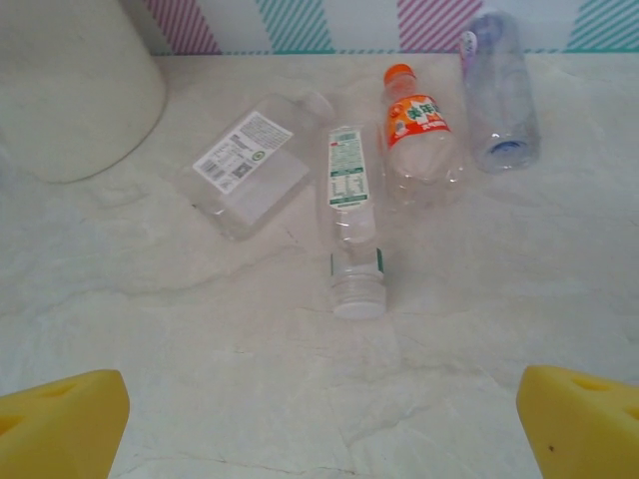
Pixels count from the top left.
> If a pointer landed on the bottle at [500, 107] when it was meant for the white printed label at [256, 139], which direction would correct it, right or left?
left
> Suppose the bottle at [500, 107] is rotated so it points at the white printed label at [256, 139]. Does it then point left or right in the camera's view?
left
